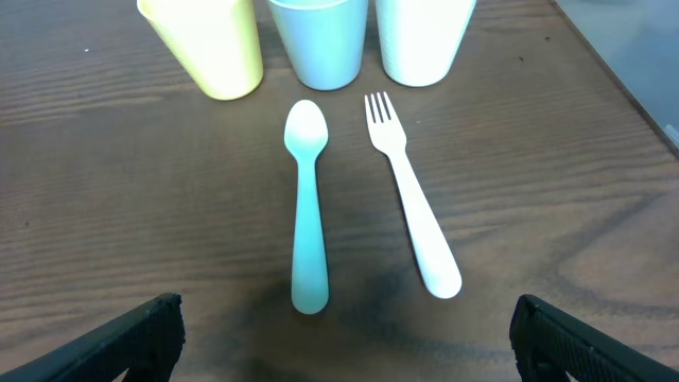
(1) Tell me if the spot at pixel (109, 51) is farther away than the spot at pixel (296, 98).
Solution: yes
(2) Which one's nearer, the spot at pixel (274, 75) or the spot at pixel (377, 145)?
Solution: the spot at pixel (377, 145)
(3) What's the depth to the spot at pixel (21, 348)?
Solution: 20.7 centimetres
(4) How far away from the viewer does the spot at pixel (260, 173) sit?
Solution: 25.7 centimetres
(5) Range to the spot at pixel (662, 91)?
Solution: 26.5 centimetres
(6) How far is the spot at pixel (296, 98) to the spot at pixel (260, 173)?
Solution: 7.8 centimetres
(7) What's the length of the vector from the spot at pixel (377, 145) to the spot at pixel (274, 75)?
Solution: 12.3 centimetres
